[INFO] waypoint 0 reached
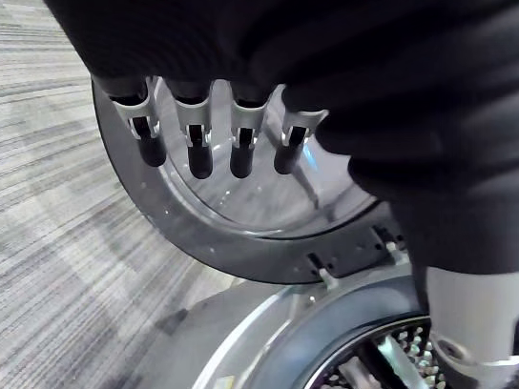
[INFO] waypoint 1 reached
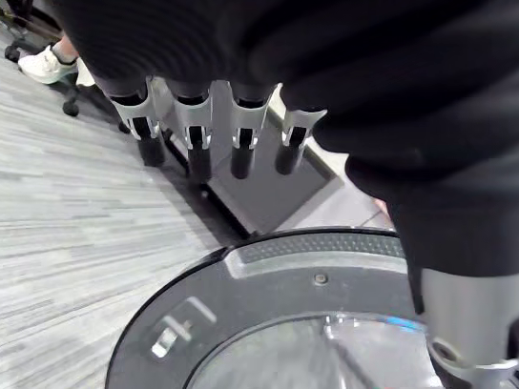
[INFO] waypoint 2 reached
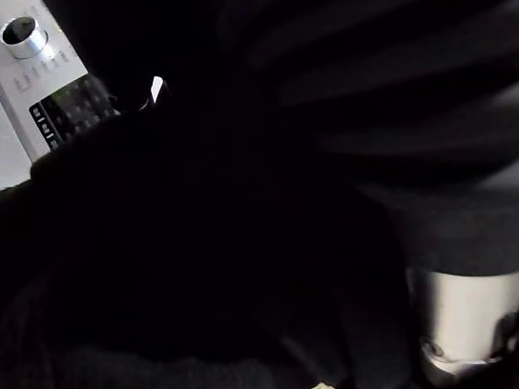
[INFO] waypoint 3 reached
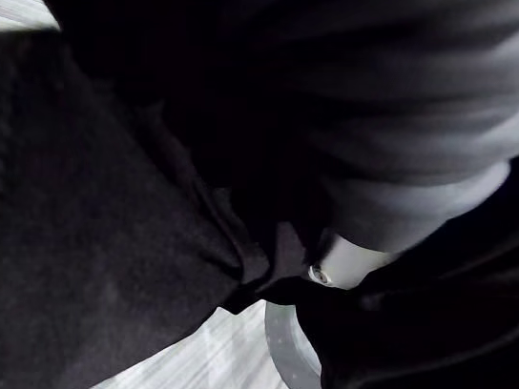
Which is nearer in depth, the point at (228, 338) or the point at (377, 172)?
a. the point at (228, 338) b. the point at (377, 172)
b
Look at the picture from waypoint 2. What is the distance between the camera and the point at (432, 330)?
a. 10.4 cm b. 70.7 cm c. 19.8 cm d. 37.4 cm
a
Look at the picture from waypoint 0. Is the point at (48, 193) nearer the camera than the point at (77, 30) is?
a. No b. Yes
a
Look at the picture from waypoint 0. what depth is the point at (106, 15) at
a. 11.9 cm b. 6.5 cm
b
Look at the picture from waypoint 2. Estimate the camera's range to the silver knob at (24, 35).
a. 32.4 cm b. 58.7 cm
a
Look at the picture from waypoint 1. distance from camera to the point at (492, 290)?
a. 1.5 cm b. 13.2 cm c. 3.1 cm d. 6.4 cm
d
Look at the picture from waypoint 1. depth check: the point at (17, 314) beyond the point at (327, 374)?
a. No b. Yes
b
